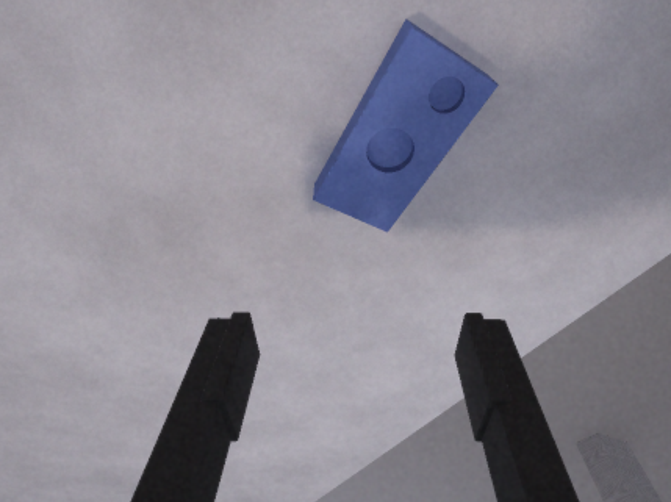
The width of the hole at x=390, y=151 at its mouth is 20 mm.
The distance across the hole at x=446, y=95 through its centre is 14 mm.
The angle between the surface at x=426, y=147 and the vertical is 90°.
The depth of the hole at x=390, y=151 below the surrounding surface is 5 mm.
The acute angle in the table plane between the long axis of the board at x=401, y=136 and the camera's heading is 27°.
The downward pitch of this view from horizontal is 50°.
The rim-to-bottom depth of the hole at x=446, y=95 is 4 mm.
